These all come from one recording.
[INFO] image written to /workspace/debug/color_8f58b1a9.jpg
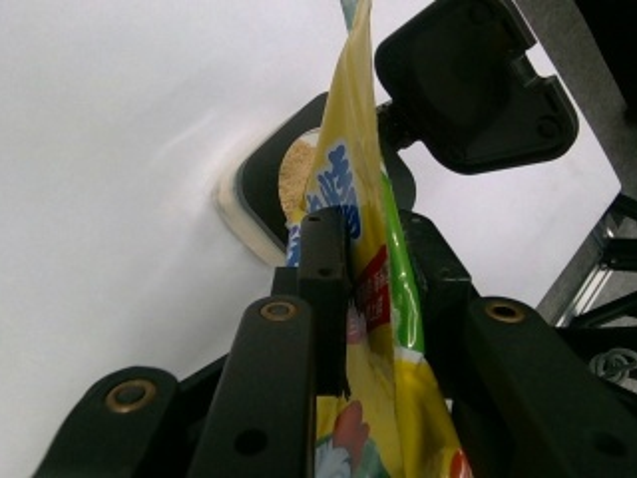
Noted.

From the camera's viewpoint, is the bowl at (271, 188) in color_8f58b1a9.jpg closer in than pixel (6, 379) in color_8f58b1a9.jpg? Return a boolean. True
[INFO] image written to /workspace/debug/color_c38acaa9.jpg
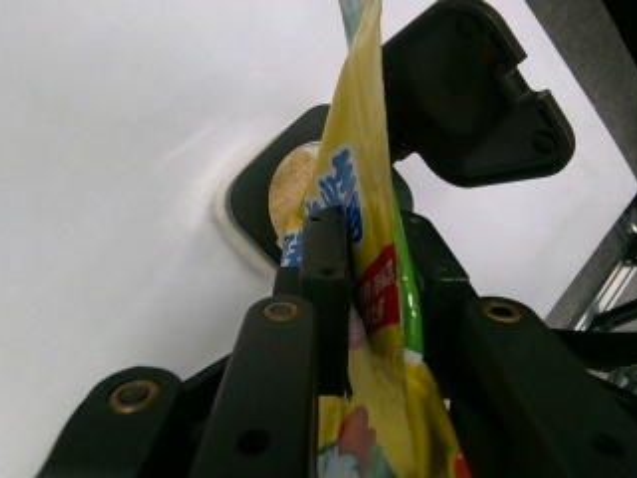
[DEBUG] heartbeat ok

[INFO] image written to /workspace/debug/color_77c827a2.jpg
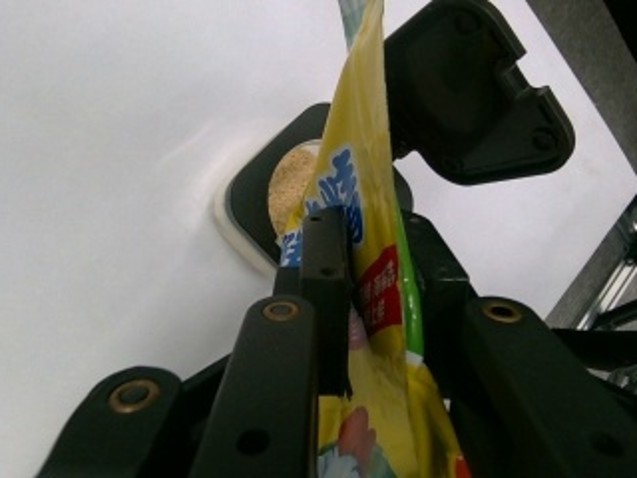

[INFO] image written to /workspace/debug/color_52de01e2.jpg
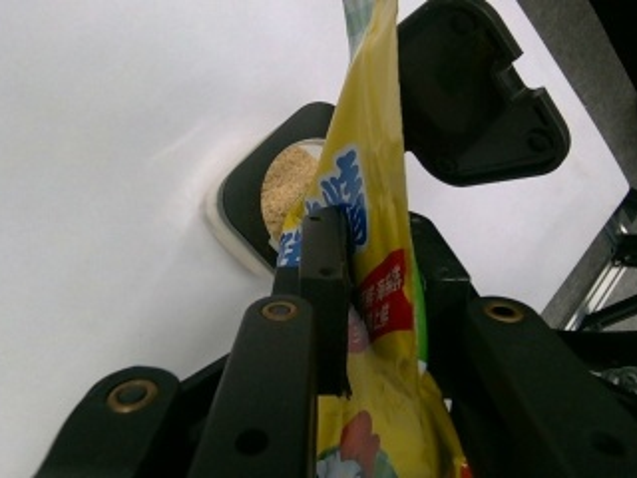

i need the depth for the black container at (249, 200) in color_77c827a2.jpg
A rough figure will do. Looking through the camera, the black container at (249, 200) in color_77c827a2.jpg is about 185 millimetres away.
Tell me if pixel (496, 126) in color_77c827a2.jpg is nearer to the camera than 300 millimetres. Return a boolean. True
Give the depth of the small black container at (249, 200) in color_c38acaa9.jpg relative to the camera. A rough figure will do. The small black container at (249, 200) in color_c38acaa9.jpg sits 185 millimetres from the camera.
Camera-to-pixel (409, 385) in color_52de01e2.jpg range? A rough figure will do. Seen from the camera, pixel (409, 385) in color_52de01e2.jpg lies at a depth of 79 millimetres.
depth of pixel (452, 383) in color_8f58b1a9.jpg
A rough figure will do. The range from the camera to pixel (452, 383) in color_8f58b1a9.jpg is 84 millimetres.
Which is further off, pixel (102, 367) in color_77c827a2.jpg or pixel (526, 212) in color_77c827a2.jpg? Out of pixel (102, 367) in color_77c827a2.jpg and pixel (526, 212) in color_77c827a2.jpg, the one further from the camera is pixel (526, 212) in color_77c827a2.jpg.
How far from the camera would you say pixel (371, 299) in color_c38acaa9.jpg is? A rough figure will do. The estimated depth of pixel (371, 299) in color_c38acaa9.jpg from the camera is 89 millimetres.
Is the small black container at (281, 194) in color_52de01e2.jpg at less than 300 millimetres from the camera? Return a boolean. True
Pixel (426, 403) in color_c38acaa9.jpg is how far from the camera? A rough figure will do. Along the camera's viewing axis, pixel (426, 403) in color_c38acaa9.jpg is 73 millimetres out.
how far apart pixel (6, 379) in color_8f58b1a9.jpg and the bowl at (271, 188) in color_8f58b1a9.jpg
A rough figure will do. Straight-line distance, pixel (6, 379) in color_8f58b1a9.jpg to the bowl at (271, 188) in color_8f58b1a9.jpg: 171 millimetres.
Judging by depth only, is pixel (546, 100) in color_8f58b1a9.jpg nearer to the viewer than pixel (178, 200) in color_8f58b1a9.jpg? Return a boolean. True
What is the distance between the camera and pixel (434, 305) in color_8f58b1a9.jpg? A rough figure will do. In camera coordinates, pixel (434, 305) in color_8f58b1a9.jpg has a depth of 82 millimetres.
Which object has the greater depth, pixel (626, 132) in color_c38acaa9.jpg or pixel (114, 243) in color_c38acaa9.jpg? Given pixel (626, 132) in color_c38acaa9.jpg and pixel (114, 243) in color_c38acaa9.jpg, the farther one from the lens is pixel (626, 132) in color_c38acaa9.jpg.
